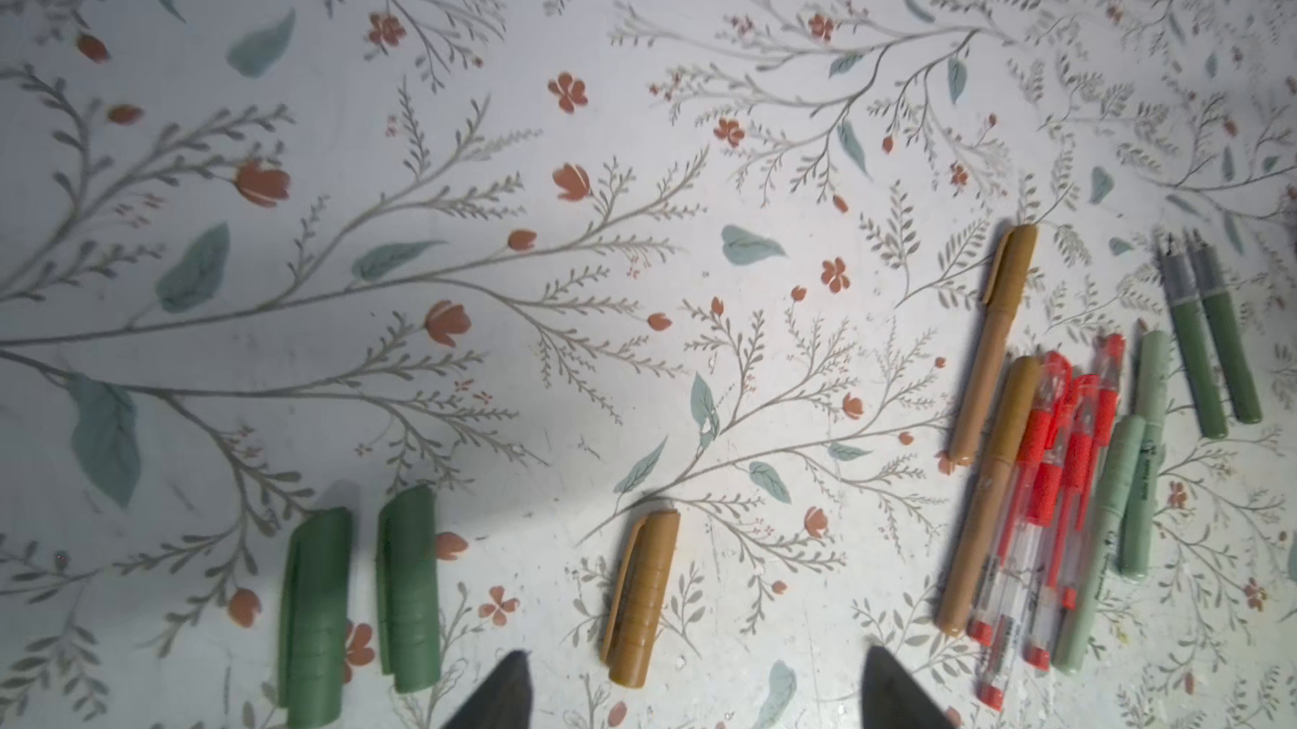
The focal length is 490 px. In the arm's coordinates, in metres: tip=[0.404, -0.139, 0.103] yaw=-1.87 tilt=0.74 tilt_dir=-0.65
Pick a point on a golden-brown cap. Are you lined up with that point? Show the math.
Golden-brown cap: at (643, 598)
Going straight down, the gripper lands at: (622, 601)
Error right in the picture ~ 0.007 m
Error up in the picture ~ 0.002 m
Picture right, in the arm's axes = (cos(yaw), sin(yaw)) = (cos(-1.87), sin(-1.87)) = (-0.295, -0.956)
Picture up, in the arm's axes = (-sin(yaw), cos(yaw)) = (0.956, -0.295)
Move = error right * picture right + error up * picture up = 0.007 * (-0.295, -0.956) + 0.002 * (0.956, -0.295) = (0.000, -0.007) m
Goal = tip + move = (0.404, -0.139) + (0.000, -0.007) = (0.404, -0.146) m
Distance to move = sqrt(0.000**2 + (-0.007)**2) = 0.007 m
Lined up (within 0.02 m)? 0.007 < 0.02, so yes
